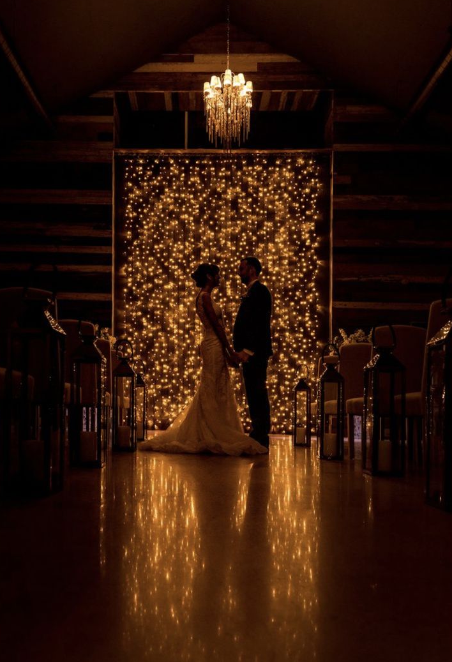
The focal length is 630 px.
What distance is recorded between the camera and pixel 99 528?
171cm

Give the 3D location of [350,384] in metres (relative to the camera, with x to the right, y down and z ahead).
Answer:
(1.03, 0.45, 5.19)

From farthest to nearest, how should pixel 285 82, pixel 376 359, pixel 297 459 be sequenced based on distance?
pixel 285 82
pixel 297 459
pixel 376 359

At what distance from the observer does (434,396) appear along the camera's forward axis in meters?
2.01

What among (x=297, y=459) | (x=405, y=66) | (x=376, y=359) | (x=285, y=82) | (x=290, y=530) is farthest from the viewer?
(x=285, y=82)

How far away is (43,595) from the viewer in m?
1.12

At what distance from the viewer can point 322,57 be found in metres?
7.73

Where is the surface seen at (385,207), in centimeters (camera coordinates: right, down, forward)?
(205, -158, 804)

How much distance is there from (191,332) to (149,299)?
72cm

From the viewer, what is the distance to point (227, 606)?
1.12 m

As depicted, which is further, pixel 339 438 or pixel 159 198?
pixel 159 198

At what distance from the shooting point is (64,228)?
8058 millimetres

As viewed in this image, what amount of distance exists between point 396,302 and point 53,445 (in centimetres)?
641

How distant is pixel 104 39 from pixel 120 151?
1.55 metres

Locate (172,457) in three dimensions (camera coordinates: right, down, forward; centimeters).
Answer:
(-35, 84, 414)

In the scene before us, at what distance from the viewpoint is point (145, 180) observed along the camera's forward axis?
8345 millimetres

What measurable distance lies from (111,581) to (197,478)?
1.74 metres

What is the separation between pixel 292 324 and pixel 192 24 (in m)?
3.98

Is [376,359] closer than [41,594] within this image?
No

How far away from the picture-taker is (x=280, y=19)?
739 cm

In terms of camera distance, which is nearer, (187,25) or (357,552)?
(357,552)

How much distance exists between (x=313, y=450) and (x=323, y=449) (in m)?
0.93

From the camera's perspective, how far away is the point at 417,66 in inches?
266
